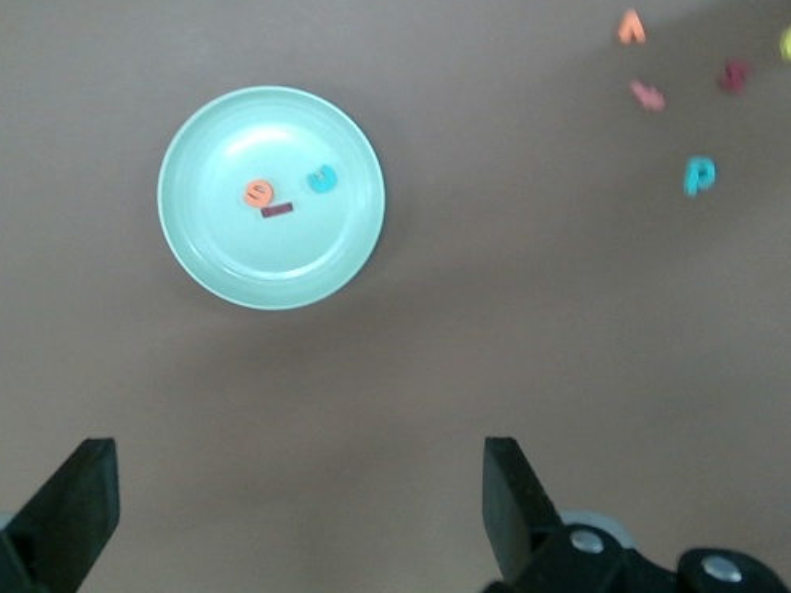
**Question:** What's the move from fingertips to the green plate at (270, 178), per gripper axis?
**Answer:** left by 54 mm, up by 62 mm and forward by 399 mm

